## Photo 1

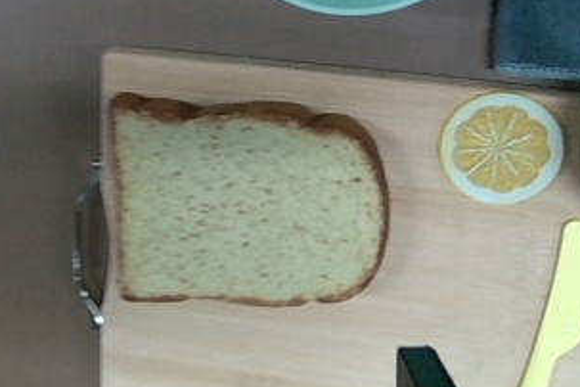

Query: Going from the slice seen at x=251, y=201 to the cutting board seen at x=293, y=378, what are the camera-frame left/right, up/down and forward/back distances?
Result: 26 mm right / 110 mm down / 46 mm forward
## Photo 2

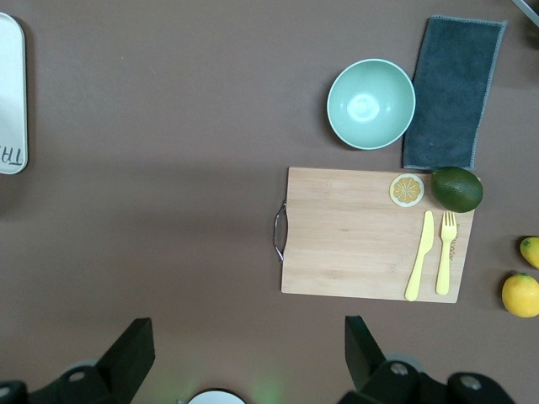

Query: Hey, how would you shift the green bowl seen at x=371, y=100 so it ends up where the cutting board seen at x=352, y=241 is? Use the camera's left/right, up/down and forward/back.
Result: 20 mm left / 239 mm down / 51 mm forward
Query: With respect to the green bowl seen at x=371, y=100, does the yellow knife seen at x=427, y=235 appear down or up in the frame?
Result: down
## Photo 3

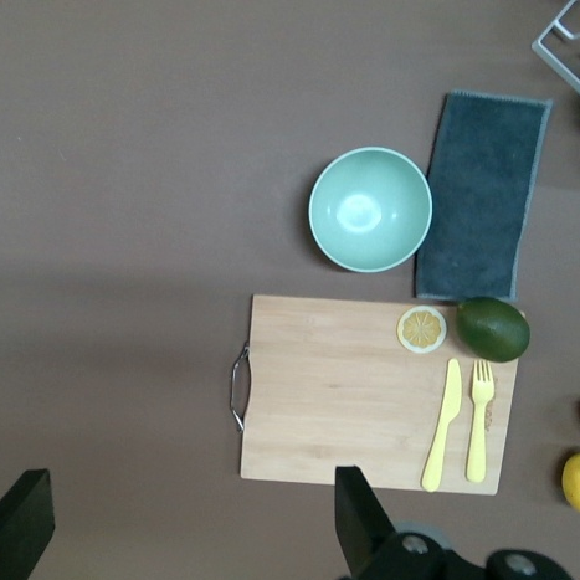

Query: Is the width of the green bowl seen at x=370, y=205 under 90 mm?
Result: no
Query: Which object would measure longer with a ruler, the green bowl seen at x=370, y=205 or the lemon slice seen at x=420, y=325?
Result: the green bowl
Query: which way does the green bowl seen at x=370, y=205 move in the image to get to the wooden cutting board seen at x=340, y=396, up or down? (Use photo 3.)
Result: down
